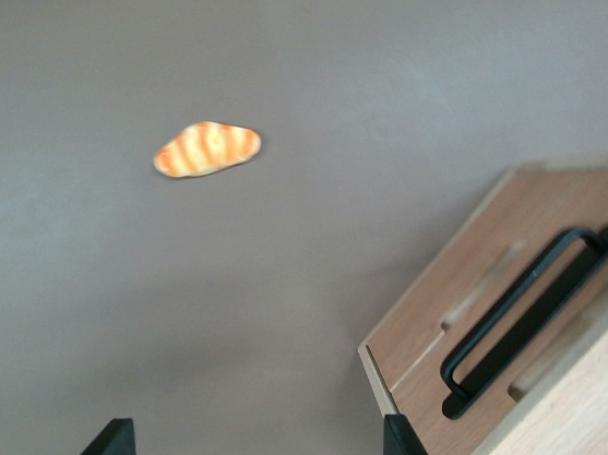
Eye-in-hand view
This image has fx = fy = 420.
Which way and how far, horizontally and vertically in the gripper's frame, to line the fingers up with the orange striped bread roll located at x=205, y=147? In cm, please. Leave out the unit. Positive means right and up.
[-8.9, 14.0]

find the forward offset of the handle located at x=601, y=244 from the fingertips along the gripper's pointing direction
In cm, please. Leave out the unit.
16.8

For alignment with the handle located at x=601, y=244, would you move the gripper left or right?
right

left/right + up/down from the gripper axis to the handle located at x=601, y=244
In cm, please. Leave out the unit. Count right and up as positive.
[25.5, 4.3]

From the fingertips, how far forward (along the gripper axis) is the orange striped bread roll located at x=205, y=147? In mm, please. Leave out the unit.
395

